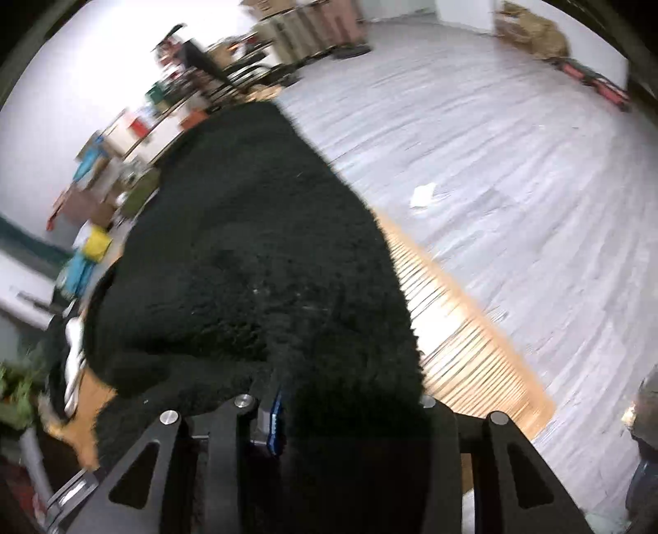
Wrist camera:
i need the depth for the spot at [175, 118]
~1.46 meters

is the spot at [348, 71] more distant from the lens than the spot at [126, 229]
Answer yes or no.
no

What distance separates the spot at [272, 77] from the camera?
~1.47 meters

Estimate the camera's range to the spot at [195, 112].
~1.34 meters

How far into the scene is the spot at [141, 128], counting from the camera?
~1.34 meters

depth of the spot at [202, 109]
~1.42 meters

